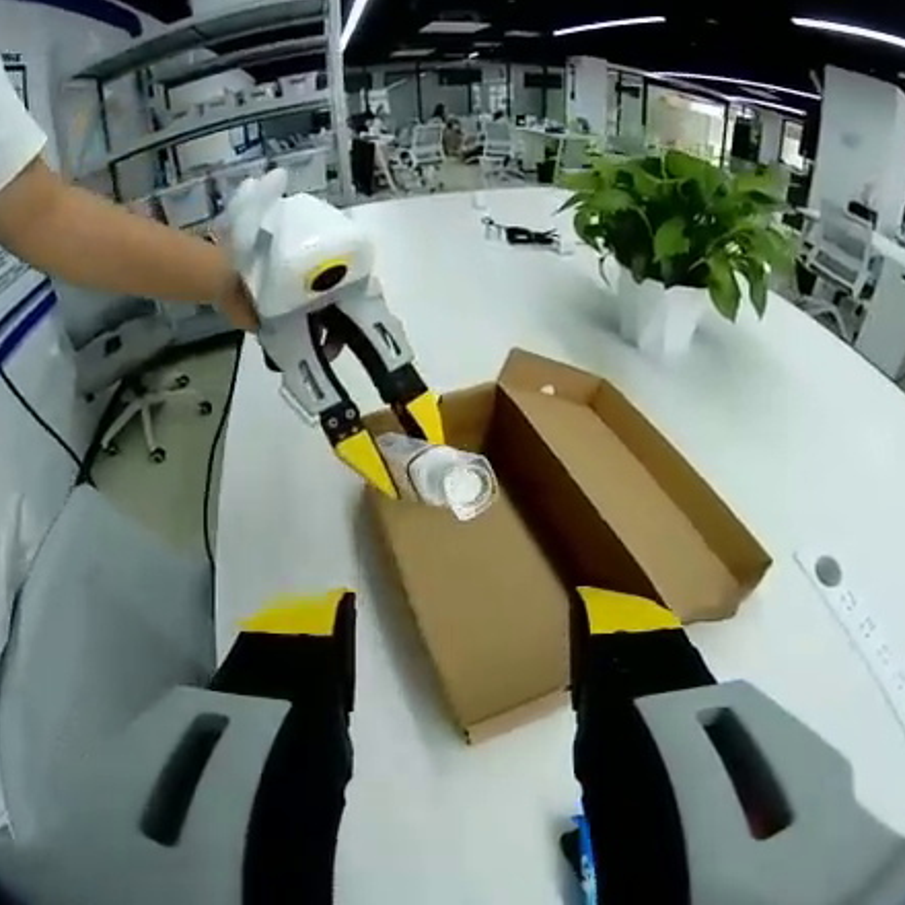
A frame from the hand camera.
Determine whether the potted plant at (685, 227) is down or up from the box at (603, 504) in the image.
up
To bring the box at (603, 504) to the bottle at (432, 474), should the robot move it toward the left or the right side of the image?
left
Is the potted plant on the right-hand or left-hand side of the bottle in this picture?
right
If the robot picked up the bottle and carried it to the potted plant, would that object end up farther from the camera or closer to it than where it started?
farther
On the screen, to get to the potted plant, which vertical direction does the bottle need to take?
up
